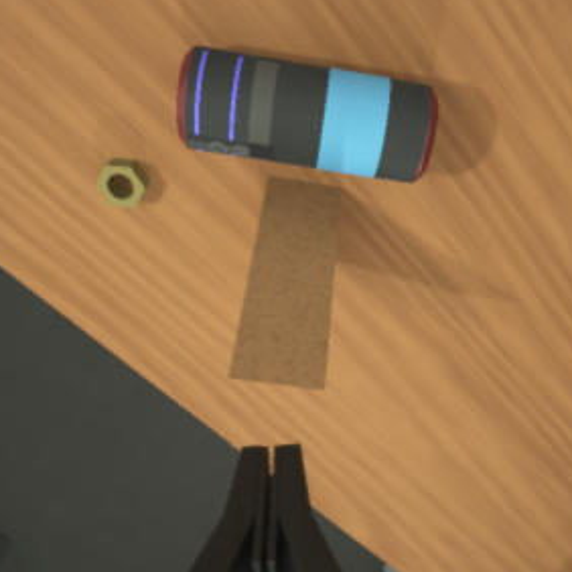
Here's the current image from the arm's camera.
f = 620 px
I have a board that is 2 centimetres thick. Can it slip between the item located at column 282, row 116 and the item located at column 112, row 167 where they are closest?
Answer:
Yes.
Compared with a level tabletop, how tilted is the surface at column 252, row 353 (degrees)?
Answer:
73
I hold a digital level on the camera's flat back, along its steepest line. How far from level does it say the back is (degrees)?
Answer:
31
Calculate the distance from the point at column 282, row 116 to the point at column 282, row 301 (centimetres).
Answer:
9
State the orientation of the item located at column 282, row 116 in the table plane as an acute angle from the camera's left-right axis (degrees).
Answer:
6
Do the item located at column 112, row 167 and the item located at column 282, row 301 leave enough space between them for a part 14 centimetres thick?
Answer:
No.
